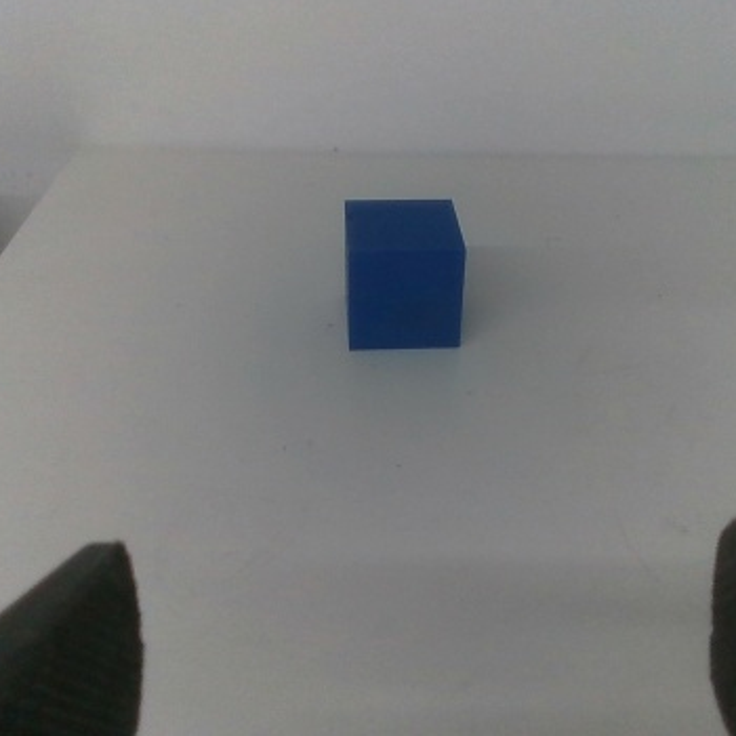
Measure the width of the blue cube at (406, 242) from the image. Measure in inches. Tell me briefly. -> In reality, the blue cube at (406, 242) is 2.0 in wide.
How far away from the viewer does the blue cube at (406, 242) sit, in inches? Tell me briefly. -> The depth of the blue cube at (406, 242) is 16.1 in.
